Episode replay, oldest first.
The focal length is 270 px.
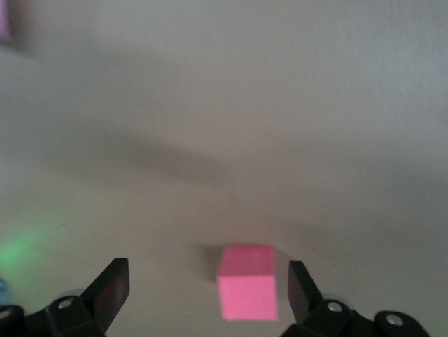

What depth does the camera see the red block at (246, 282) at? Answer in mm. 283
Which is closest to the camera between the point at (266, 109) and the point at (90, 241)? point at (266, 109)
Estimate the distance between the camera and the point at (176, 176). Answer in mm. 314
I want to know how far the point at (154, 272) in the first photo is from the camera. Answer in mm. 377
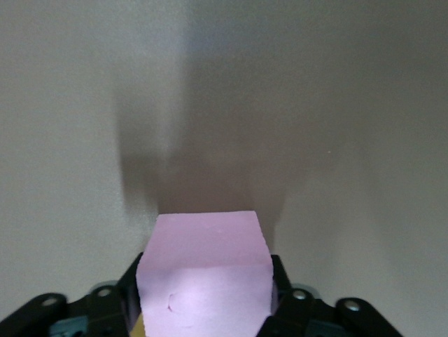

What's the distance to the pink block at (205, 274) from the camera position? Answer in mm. 122
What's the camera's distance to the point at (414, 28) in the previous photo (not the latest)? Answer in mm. 233
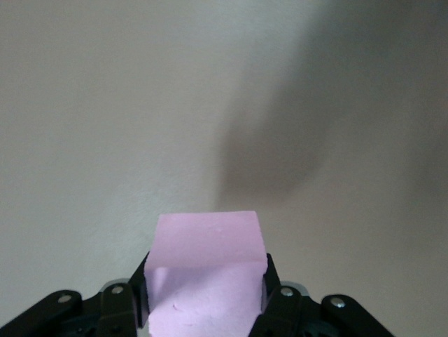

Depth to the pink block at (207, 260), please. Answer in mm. 131
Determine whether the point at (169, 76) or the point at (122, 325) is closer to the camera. point at (122, 325)
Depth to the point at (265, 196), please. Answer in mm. 278
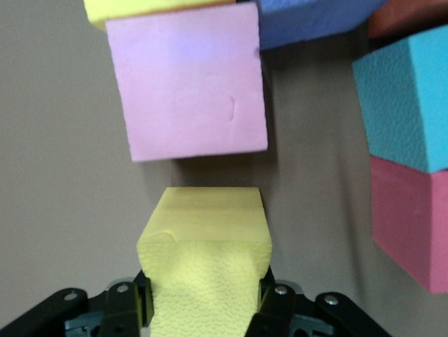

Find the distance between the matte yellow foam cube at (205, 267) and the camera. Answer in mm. 121
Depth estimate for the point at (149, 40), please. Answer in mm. 112
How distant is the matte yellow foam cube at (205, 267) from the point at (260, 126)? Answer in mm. 67
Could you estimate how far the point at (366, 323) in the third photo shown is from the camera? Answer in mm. 94
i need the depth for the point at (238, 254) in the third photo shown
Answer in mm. 136
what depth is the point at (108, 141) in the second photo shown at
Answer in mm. 163
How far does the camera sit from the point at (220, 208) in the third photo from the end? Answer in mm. 179
